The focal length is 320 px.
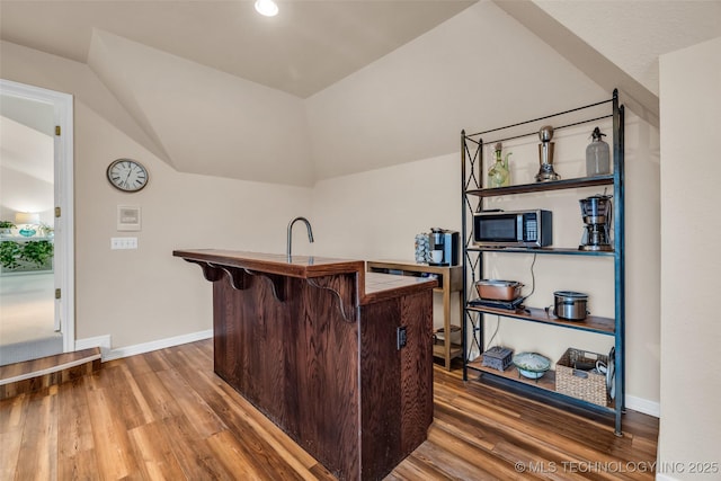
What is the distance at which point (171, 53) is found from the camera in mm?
2693

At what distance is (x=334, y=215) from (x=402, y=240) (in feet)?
4.08

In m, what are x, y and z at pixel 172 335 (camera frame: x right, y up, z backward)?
(-2.03, -1.02, -3.44)

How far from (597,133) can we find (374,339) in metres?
1.95

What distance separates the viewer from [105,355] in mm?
3035

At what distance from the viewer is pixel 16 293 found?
5.73 meters

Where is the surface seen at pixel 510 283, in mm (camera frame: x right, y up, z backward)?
(1157, -329, -2447)

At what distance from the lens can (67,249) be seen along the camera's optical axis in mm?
2818

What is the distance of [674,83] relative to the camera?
1.35 metres

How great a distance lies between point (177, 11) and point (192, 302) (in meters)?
2.74

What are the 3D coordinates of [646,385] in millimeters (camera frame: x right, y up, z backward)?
(1863, -948, -2076)

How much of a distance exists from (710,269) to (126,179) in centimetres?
421

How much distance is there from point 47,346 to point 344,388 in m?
3.42

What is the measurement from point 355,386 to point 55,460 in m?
1.67

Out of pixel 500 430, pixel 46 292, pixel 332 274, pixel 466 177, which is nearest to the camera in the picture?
pixel 332 274

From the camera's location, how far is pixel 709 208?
1.27 metres

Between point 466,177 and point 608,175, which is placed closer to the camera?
point 608,175

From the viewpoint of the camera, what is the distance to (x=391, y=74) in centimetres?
277

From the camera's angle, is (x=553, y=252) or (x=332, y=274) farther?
(x=553, y=252)

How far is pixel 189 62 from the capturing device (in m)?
2.81

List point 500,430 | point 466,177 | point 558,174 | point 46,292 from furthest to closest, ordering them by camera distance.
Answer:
point 46,292 > point 466,177 > point 558,174 > point 500,430

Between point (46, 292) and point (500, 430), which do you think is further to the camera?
point (46, 292)

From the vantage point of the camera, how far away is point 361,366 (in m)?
1.42
